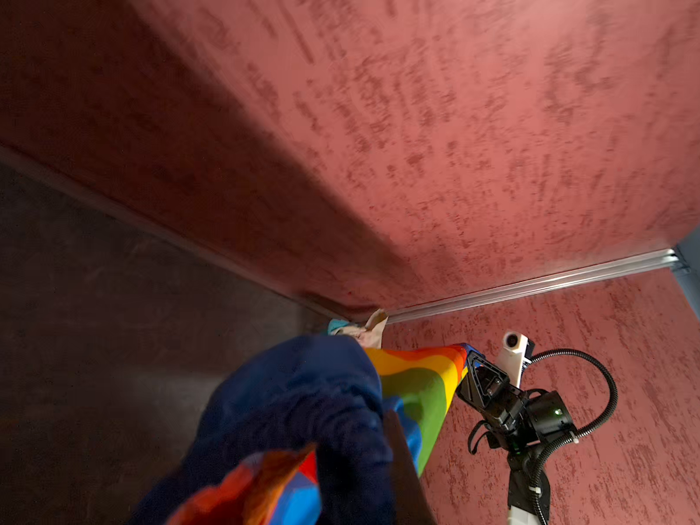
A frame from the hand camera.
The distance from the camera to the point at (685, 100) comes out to 32.0 cm.
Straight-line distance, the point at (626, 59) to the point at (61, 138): 65.4 cm.
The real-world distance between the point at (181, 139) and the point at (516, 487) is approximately 67.6 cm.
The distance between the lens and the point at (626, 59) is 28.4 cm.
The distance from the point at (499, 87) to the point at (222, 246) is 54.2 cm.
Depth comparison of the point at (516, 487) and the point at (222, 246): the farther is the point at (222, 246).
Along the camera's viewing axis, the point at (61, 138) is 39.2 cm out.
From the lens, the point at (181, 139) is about 38.9 cm away.
